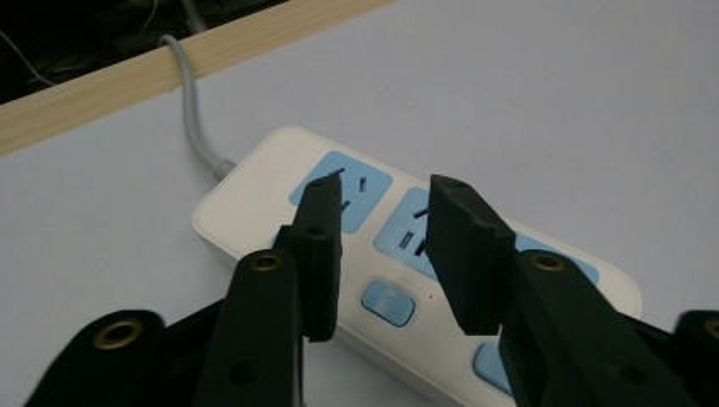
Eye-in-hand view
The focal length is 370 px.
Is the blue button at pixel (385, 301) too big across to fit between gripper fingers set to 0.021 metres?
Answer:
No
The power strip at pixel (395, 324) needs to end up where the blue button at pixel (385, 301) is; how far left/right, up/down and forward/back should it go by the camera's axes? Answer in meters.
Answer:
Left 0.003 metres, up 0.007 metres, forward 0.005 metres
